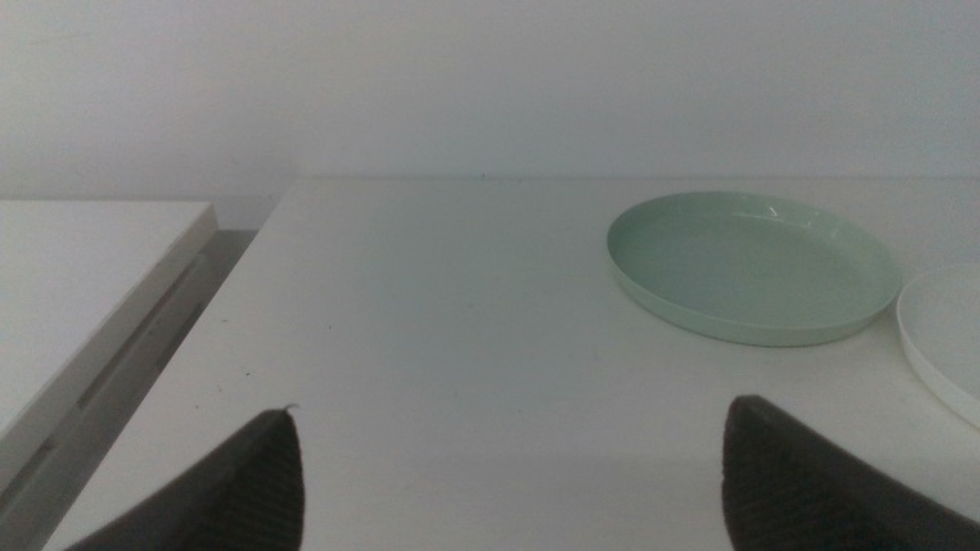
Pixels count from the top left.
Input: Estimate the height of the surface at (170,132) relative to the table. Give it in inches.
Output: 1.6
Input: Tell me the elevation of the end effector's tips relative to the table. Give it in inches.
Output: 6.2
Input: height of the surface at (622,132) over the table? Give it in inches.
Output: 1.6
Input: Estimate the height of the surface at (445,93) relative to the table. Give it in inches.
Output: 2.9
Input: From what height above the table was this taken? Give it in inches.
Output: 9.7
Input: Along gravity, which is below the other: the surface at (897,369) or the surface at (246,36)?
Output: surface at (897,369)
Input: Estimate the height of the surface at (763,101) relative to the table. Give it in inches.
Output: 2.6
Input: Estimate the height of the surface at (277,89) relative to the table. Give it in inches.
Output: 3.0
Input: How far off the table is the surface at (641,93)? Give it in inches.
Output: 2.9
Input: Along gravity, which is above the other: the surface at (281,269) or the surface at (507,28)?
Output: surface at (507,28)
